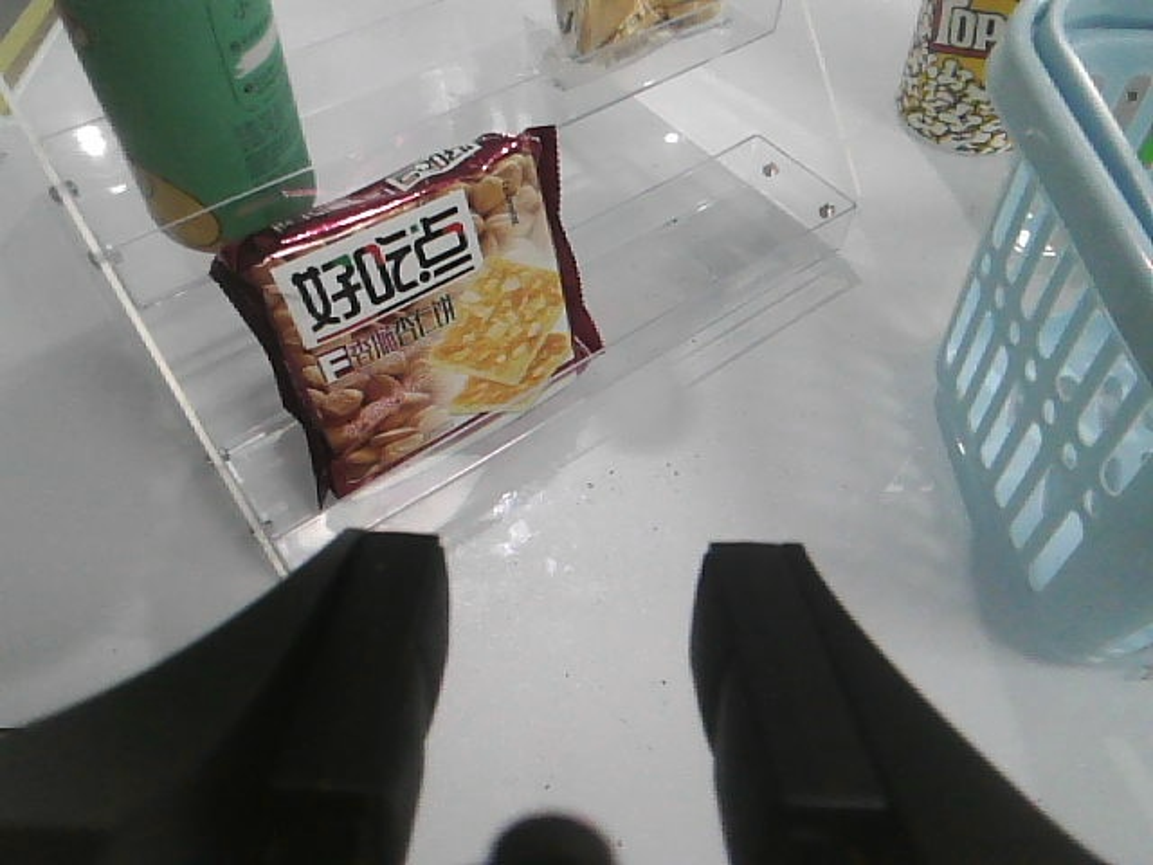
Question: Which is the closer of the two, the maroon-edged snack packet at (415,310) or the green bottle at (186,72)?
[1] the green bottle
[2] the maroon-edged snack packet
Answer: [1]

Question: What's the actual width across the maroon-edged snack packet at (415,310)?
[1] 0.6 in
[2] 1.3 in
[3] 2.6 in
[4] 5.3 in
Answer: [4]

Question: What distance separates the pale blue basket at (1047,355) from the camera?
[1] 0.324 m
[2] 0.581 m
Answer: [1]

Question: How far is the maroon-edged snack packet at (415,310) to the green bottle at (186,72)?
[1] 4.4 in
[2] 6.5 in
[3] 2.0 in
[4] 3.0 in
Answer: [1]

